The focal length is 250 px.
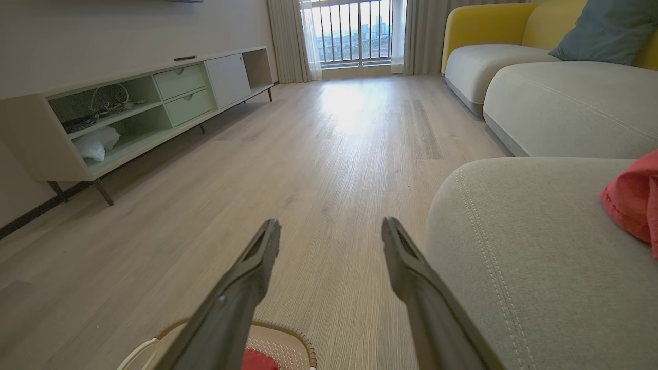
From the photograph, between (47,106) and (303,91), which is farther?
(303,91)

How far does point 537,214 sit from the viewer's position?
287mm

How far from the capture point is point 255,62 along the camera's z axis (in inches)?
88.81

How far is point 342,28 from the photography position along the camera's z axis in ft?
10.77

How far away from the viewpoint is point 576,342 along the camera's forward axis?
0.578 ft

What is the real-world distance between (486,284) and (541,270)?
0.05 meters

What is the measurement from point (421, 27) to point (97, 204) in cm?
348.3

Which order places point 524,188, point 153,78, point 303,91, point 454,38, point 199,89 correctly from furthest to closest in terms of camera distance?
point 303,91 → point 454,38 → point 199,89 → point 153,78 → point 524,188

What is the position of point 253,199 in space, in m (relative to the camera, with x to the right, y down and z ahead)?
(-0.311, 0.060, 1.063)

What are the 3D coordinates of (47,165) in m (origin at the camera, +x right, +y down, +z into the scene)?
(-1.167, -0.085, 1.006)

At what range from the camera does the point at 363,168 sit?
3.909 ft

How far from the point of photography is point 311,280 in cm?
68.3

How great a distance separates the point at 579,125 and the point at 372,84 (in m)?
2.40

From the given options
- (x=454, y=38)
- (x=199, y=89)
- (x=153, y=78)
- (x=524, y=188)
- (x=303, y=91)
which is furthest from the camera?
(x=303, y=91)

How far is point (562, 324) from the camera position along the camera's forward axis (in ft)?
0.62

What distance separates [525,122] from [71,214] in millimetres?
1974

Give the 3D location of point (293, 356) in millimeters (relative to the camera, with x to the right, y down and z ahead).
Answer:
(-56, 273, 403)

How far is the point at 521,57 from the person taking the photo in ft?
4.48

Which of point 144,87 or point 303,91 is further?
point 303,91

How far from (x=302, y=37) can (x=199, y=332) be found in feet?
12.07

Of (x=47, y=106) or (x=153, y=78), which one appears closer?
(x=47, y=106)

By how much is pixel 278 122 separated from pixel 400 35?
2.25 meters

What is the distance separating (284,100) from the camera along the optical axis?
101.26 inches
